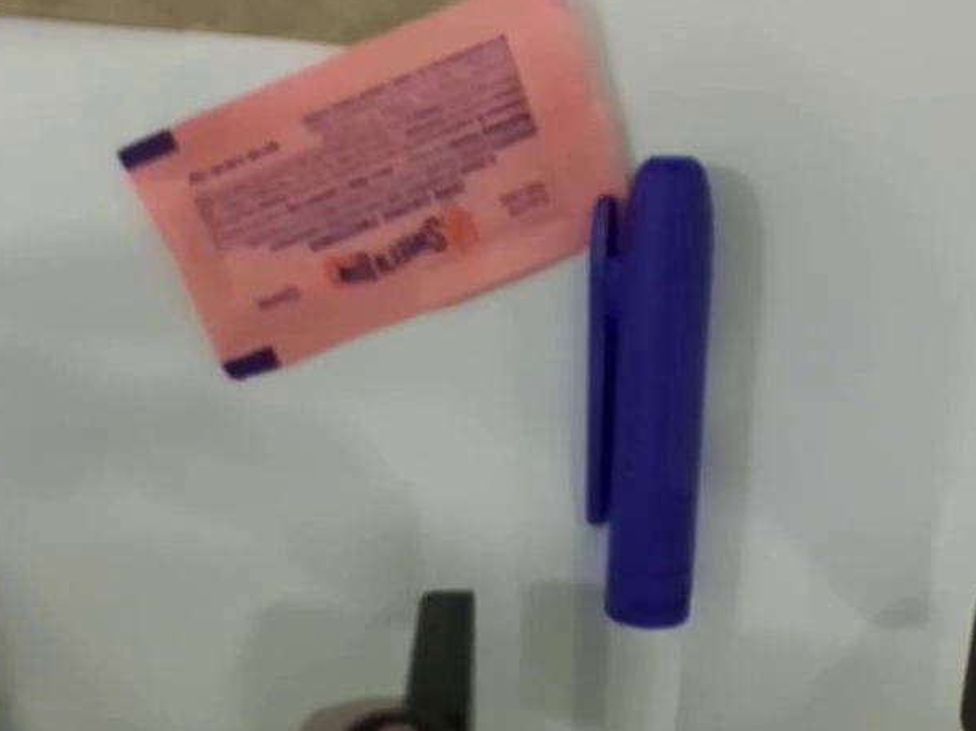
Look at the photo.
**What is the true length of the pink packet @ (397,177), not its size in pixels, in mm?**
61 millimeters

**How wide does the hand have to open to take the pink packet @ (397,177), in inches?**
1.3 inches

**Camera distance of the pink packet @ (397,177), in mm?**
156 millimeters

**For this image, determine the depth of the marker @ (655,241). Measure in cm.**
15.1 centimeters

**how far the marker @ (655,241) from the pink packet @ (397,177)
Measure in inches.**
1.4 inches

